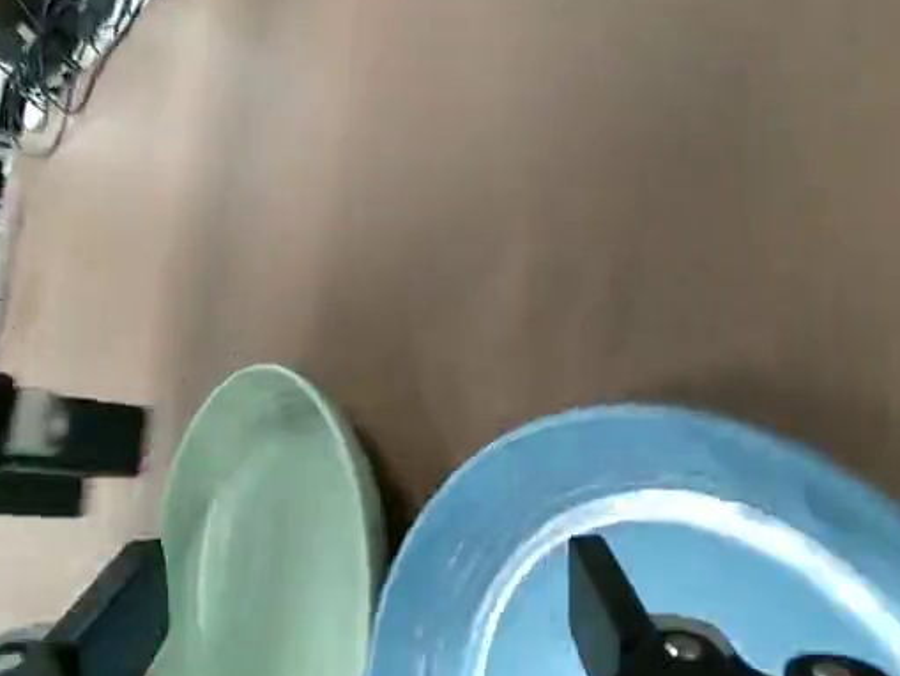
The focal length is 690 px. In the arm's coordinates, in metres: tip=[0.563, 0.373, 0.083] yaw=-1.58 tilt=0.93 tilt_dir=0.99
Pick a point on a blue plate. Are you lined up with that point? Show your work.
Blue plate: pixel (736, 531)
Going straight down, the gripper lands at: (590, 541)
Gap right in the image ≈ 0.047 m
Gap up in the image ≈ 0.002 m
Image right, in the arm's axes = (cos(yaw), sin(yaw)) = (cos(-1.58), sin(-1.58)) = (-0.009, -1.000)
Image up, in the arm's axes = (-sin(yaw), cos(yaw)) = (1.000, -0.009)
Move = gap right * image right + gap up * image up = 0.047 * (-0.009, -1.000) + 0.002 * (1.000, -0.009) = (0.002, -0.047) m
Target = tip + move = (0.563, 0.373) + (0.002, -0.047) = (0.565, 0.326) m
Distance to move = sqrt(0.002^2 + (-0.047)^2) = 0.047 m
Lined up (within 0.02 m)? 0.047 >= 0.02, so no
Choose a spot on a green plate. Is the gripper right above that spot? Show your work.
Green plate: pixel (273, 535)
Going straight down, the gripper lands at: (590, 541)
Gap right in the image ≈ -0.187 m
Gap up in the image ≈ 0.004 m
Image right, in the arm's axes = (cos(yaw), sin(yaw)) = (cos(-1.58), sin(-1.58)) = (-0.009, -1.000)
Image up, in the arm's axes = (-sin(yaw), cos(yaw)) = (1.000, -0.009)
Move = gap right * image right + gap up * image up = -0.187 * (-0.009, -1.000) + 0.004 * (1.000, -0.009) = (0.006, 0.187) m
Target = tip + move = (0.563, 0.373) + (0.006, 0.187) = (0.569, 0.560) m
Distance to move = sqrt(0.006^2 + 0.187^2) = 0.187 m
Lined up (within 0.02 m)? 0.187 >= 0.02, so no
